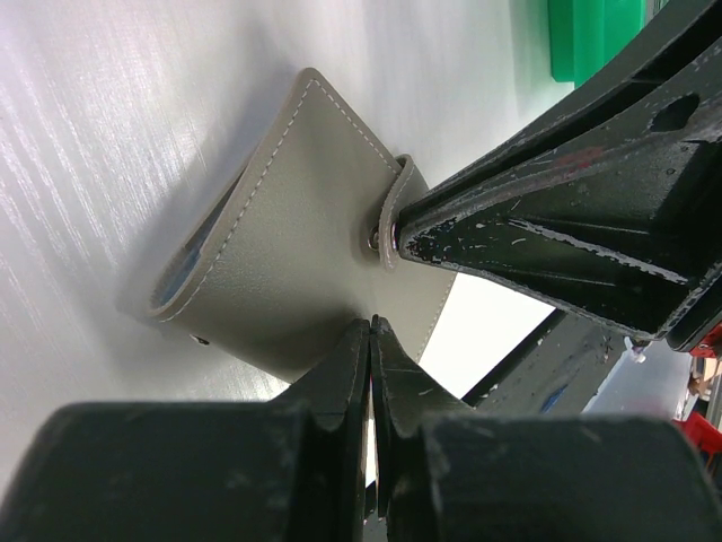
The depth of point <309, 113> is 117 mm.
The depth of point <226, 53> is 113 mm.
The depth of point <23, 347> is 97 mm.
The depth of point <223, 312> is 115 mm.
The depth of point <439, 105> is 175 mm.
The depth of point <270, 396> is 148 mm.
